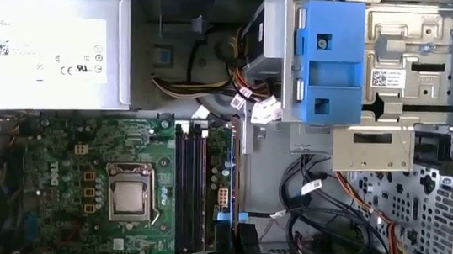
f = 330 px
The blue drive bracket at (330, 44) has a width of 4.3 cm.
